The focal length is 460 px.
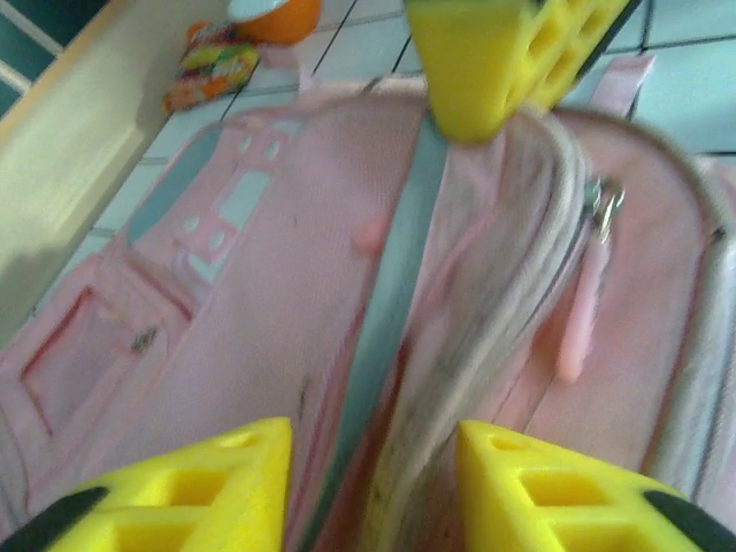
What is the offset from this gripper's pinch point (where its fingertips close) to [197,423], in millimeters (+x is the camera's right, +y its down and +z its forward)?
(-67, 23, 83)

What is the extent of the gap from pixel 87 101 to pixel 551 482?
604 millimetres

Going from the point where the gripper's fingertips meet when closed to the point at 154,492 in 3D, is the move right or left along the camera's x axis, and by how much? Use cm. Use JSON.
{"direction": "left", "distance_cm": 3.2}

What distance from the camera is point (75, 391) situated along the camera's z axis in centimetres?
24.4

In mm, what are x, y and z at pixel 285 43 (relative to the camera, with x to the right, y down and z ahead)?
(-92, -271, 520)

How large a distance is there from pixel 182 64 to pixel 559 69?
1.760 ft

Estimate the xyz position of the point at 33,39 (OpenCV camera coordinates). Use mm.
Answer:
(-341, -245, 464)

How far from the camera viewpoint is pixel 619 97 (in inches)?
11.77

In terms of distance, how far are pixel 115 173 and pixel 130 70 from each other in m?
0.127

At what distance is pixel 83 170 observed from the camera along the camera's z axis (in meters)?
0.511

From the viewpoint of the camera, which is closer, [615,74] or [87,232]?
[615,74]

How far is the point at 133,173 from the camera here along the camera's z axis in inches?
20.41

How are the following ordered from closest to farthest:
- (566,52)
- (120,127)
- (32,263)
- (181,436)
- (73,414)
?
1. (566,52)
2. (181,436)
3. (73,414)
4. (32,263)
5. (120,127)

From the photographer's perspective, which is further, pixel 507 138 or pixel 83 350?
pixel 83 350

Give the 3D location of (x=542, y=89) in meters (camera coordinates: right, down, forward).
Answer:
(0.049, -0.053, 0.125)

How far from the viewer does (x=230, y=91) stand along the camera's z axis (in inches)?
20.37

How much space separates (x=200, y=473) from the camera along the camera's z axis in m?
0.071

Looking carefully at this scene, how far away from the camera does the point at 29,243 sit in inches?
18.52

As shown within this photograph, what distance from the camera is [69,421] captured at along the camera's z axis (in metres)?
0.231

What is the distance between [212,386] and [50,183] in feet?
1.425

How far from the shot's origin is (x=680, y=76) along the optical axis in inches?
11.37

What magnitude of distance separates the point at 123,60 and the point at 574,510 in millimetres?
645

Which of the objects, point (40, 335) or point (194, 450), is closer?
point (194, 450)

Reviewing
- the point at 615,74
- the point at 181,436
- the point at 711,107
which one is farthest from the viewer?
the point at 615,74

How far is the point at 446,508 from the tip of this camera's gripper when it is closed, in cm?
2.1

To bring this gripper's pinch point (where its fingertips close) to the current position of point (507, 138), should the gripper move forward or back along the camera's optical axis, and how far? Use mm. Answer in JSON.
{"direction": "forward", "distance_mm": 28}
